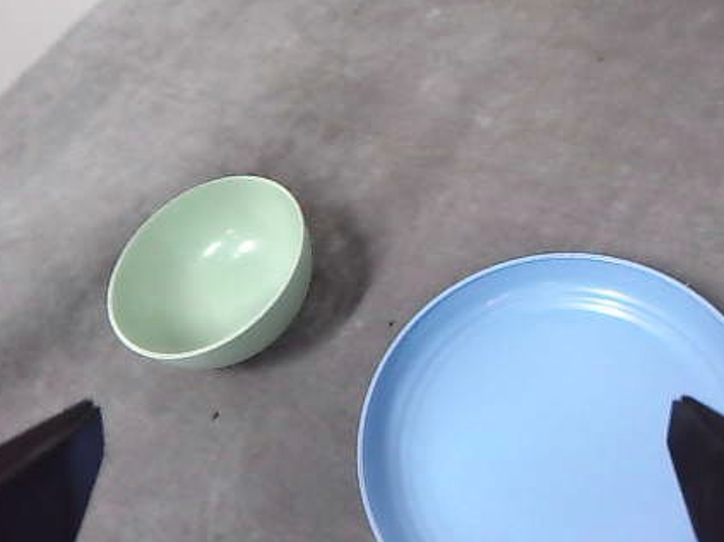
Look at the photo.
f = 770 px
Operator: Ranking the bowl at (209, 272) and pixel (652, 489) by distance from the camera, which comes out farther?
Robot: bowl at (209, 272)
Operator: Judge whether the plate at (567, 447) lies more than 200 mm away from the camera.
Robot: Yes.
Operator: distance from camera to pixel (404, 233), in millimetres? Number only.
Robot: 512
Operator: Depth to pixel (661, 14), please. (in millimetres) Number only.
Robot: 535
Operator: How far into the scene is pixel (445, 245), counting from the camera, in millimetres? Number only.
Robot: 493
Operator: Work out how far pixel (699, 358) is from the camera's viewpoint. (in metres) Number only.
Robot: 0.391
